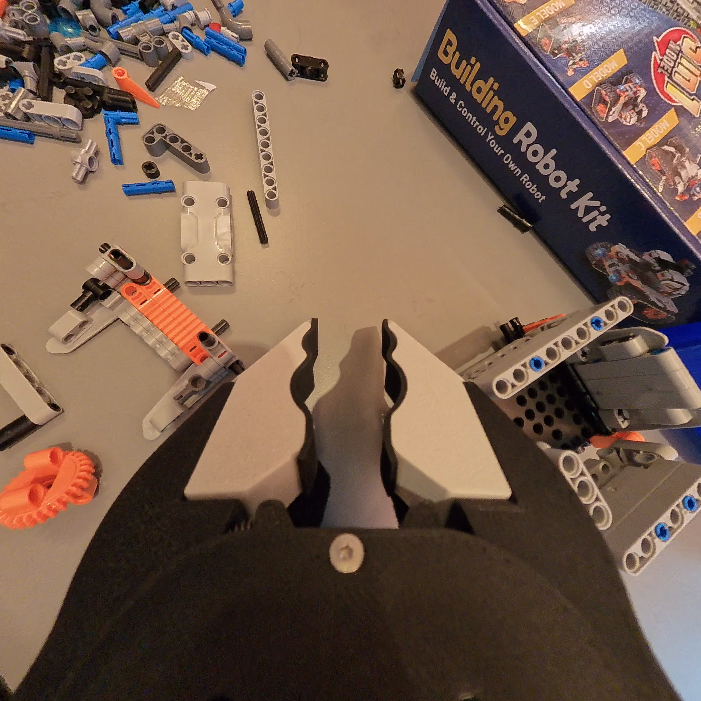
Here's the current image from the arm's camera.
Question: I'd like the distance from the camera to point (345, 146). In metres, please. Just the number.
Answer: 0.187

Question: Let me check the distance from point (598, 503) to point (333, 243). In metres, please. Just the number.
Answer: 0.161

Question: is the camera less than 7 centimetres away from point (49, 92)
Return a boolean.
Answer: false

